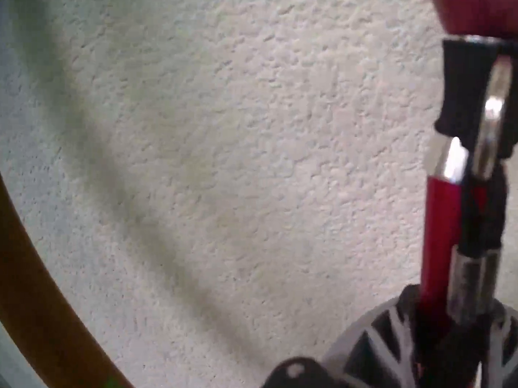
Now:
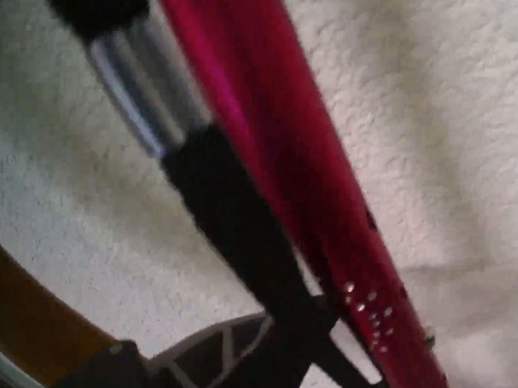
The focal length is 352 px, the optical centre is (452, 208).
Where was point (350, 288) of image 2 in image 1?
moved
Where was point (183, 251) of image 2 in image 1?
[166, 285]
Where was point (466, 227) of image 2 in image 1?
hidden
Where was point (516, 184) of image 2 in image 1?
hidden
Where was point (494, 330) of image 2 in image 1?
out of view
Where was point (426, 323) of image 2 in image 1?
out of view
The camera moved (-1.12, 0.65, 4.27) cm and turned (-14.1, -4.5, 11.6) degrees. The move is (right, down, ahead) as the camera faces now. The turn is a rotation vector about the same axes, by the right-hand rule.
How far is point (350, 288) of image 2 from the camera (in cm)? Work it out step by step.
Same point in image 1: it moved, so can't triangulate
Estimated depth ≈ 7.9 cm
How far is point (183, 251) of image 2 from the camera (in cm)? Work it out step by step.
Same point in image 1: (166, 285)
Lens distortion: too large to triangulate
Estimated depth ≈ 14.3 cm
